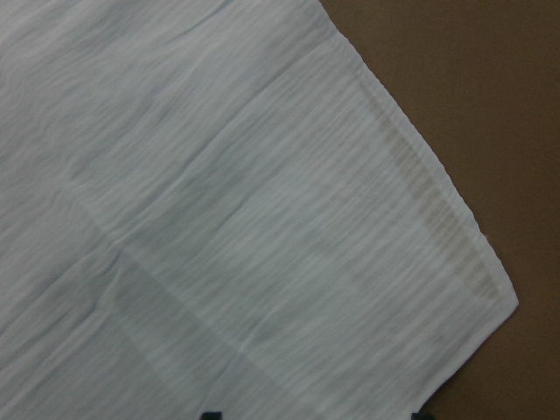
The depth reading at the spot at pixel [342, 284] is 18.4 centimeters.
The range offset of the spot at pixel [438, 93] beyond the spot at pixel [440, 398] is 2.9 centimeters.
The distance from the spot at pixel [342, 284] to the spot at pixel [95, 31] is 19.3 centimeters.
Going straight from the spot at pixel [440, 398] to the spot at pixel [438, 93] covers 14.0 centimeters.
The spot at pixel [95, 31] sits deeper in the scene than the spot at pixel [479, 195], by 4.1 centimeters.
